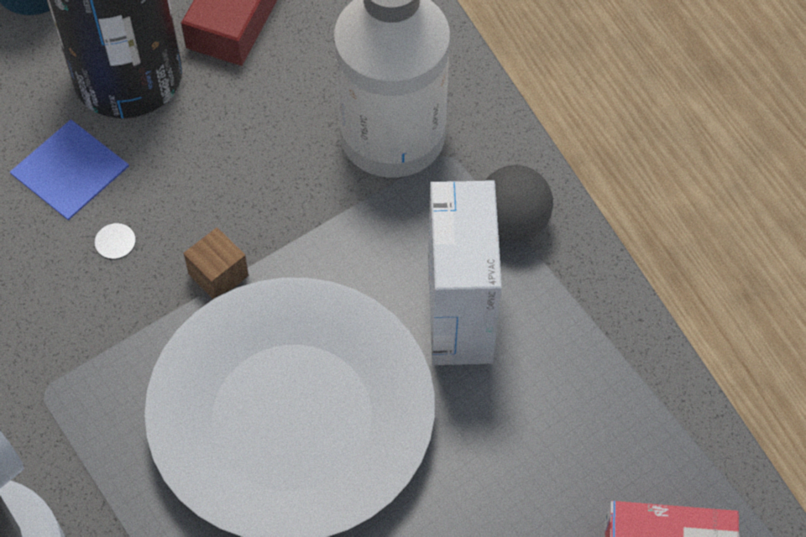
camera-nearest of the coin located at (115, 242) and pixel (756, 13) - The coin located at (115, 242).
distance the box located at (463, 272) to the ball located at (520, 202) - 9.2 cm.
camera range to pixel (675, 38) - 202.5 cm.
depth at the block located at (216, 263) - 87.2 cm.
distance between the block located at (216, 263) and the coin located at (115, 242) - 7.1 cm.
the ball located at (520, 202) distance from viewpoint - 87.4 cm.
